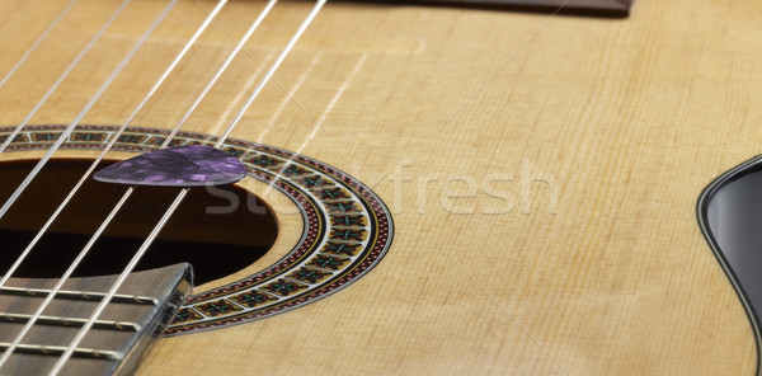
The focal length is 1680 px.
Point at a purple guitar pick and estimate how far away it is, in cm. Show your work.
Location: (177, 168)
Opposite edges: (93, 175), (243, 165)
Span in the image = sqrt((243 - 93)**2 + (175 - 165)**2) = 150 px
Physical span ~ 2.8 cm
Distance = focal length * physical span / span in the image = 1680 * 2.8 / 150 = 31.4 cm
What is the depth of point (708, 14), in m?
0.421
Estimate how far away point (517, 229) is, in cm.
32.5
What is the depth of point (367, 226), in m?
0.323
